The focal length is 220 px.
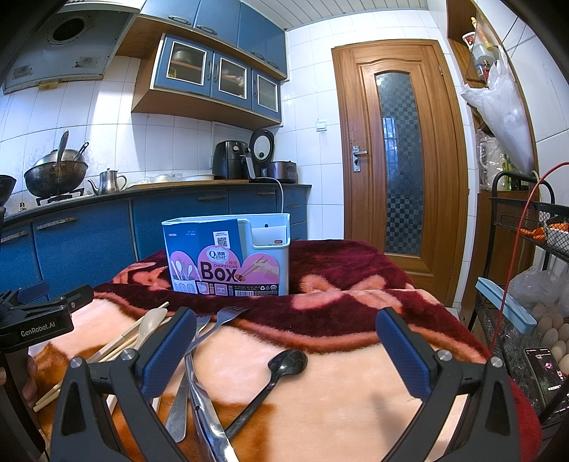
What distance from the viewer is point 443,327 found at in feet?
0.57

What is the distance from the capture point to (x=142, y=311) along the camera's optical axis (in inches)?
9.15

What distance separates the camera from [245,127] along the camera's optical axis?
1.60 m

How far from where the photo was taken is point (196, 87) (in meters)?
0.89

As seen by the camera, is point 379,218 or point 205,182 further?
point 379,218

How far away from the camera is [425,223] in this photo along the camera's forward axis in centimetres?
118.0

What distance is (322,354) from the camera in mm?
172

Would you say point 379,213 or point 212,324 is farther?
point 379,213

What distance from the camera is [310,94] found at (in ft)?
4.54

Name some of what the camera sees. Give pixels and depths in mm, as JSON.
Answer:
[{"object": "forks", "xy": [213, 331], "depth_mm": 200}, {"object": "black spoon", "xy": [277, 373], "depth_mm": 146}, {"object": "plush blanket", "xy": [355, 398], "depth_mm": 119}]

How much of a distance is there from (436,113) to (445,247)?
881mm

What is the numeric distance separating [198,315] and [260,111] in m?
1.53

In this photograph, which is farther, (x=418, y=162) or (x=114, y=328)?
(x=418, y=162)

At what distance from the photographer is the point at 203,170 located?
138.7 cm

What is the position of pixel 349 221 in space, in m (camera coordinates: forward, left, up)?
(1.459, -0.442, 0.173)

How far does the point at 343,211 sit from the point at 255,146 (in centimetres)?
80.4

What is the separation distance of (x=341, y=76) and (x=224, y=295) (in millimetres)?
1669

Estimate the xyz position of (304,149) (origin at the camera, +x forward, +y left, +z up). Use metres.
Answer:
(1.537, -0.148, 0.742)
